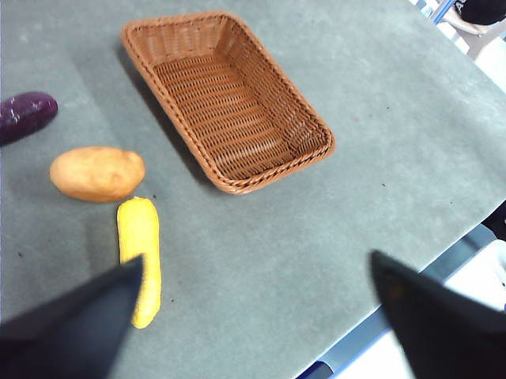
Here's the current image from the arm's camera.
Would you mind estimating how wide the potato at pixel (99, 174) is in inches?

2.3

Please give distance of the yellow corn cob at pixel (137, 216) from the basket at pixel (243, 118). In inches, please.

9.3

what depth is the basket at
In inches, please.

21.3

